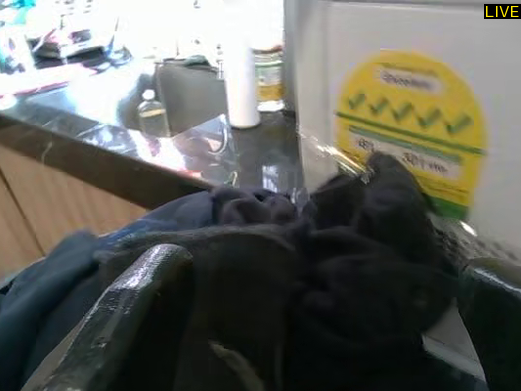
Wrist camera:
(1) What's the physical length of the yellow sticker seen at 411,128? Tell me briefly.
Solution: It's 8.3 centimeters long.
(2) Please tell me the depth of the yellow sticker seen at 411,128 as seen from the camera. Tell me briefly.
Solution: The depth is 20.1 centimeters.
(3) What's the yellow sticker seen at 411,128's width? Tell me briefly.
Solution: It measures about 5.2 centimeters.
